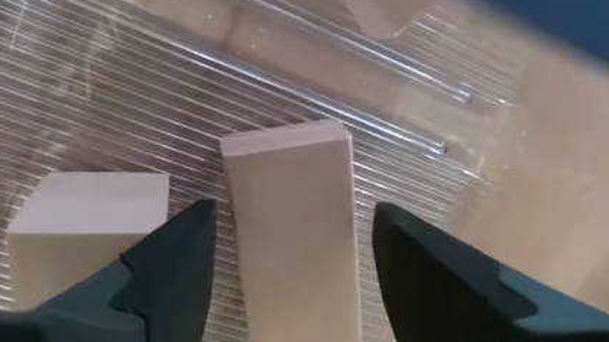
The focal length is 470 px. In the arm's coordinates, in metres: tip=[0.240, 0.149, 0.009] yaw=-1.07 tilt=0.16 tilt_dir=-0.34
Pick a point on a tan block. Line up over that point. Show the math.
Tan block: at (291, 236)
Going straight down, the gripper lands at: (297, 222)
Error right in the picture ≈ -0.001 m
Error up in the picture ≈ -0.003 m
Picture right, in the arm's axes = (cos(yaw), sin(yaw)) = (cos(-1.07), sin(-1.07)) = (0.480, -0.877)
Picture up, in the arm's axes = (-sin(yaw), cos(yaw)) = (0.877, 0.480)
Move = error right * picture right + error up * picture up = -0.001 * (0.480, -0.877) + (-0.003) * (0.877, 0.480) = (-0.003, -0.001) m
Target = tip + move = (0.240, 0.149) + (-0.003, -0.001) = (0.237, 0.148) m
Distance to move = sqrt((-0.003)^2 + (-0.001)^2) = 0.003 m
Lined up already (within 0.02 m)? 0.003 < 0.02, so yes
